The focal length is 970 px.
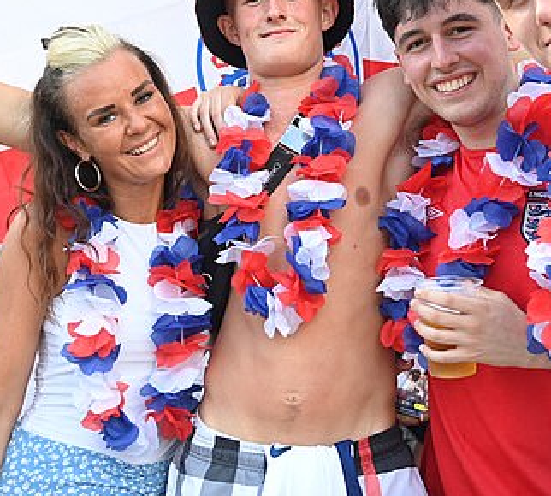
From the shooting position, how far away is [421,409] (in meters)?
2.31

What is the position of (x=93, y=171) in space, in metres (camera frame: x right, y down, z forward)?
(-0.45, -0.19, 2.43)

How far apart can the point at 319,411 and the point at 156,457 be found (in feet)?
1.50

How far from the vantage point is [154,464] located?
2.38m

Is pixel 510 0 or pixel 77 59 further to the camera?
pixel 77 59

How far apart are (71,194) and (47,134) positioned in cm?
16

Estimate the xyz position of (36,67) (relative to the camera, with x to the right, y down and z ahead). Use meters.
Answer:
(-0.73, -0.55, 3.01)

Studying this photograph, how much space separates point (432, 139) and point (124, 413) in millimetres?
983

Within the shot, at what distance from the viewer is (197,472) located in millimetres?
2206

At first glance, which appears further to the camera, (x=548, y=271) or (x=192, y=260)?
(x=192, y=260)

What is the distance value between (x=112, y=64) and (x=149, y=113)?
0.16m

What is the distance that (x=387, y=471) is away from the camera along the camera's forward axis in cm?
214

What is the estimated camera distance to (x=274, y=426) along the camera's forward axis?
7.16 feet

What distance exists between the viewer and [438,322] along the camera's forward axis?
6.45 ft

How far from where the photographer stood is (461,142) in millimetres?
2286

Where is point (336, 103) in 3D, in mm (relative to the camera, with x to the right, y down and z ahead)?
(146, -348, 2313)

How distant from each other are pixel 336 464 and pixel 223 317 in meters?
0.48

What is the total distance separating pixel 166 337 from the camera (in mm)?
2332

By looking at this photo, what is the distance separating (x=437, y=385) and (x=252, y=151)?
70 cm

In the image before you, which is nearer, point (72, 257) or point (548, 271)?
point (548, 271)

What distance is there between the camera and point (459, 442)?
7.06ft
